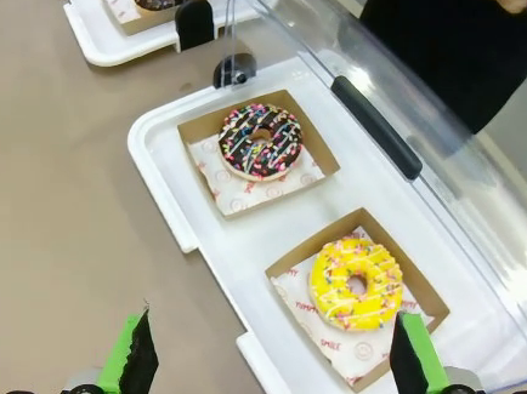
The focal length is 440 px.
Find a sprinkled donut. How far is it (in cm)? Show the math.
Position in the image: (259, 137)
Edges: (219, 142), (301, 142)
Apparent span = 301 − 219 = 82 px
Real span ≈ 9.0 cm
Depth = focal length × real span / apparent span = 440 × 9.0 / 82 = 48.3 cm
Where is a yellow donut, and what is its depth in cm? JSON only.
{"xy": [349, 258], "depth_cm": 41.7}
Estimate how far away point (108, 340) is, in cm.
40.1
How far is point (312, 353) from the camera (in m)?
0.402
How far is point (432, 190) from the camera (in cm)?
28.3
